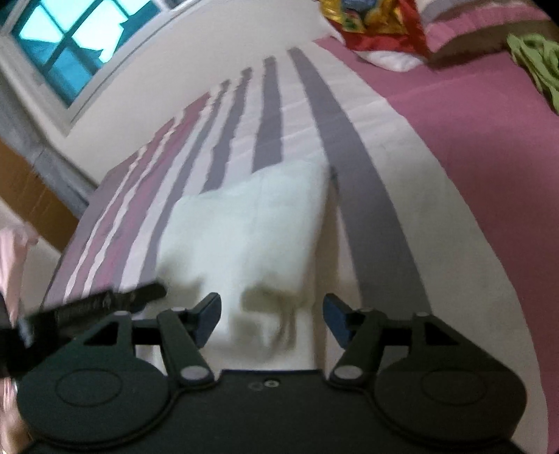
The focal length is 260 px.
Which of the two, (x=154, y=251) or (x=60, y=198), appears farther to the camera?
(x=60, y=198)

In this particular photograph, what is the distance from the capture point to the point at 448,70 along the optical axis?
289 millimetres

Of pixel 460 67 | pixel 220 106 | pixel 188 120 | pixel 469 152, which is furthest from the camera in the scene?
pixel 188 120

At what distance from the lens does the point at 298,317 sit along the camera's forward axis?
190mm

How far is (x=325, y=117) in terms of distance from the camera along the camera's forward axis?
14.06 inches

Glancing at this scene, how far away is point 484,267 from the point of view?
0.138 metres

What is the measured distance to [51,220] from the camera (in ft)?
4.898

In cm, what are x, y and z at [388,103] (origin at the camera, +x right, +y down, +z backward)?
(15.9, -18.5, -30.2)

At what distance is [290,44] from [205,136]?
63.5 cm

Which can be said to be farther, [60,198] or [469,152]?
[60,198]

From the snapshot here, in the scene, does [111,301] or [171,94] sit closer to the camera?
[111,301]

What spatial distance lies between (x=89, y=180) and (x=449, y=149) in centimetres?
169.5

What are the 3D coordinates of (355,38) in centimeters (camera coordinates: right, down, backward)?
(15.6, -38.2, -37.4)

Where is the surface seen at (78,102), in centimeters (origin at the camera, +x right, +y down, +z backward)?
(-106.5, -73.6, -96.8)

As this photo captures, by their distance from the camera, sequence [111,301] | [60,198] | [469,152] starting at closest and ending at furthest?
[111,301] < [469,152] < [60,198]

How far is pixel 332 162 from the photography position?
283mm

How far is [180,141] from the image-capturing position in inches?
27.85

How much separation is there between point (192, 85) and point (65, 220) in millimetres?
1434

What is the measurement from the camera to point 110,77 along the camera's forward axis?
2.914 ft

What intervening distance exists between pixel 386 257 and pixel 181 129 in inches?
33.38

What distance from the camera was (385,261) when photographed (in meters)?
0.185

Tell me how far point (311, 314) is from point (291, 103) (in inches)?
16.24

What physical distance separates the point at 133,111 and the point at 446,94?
4.170 feet
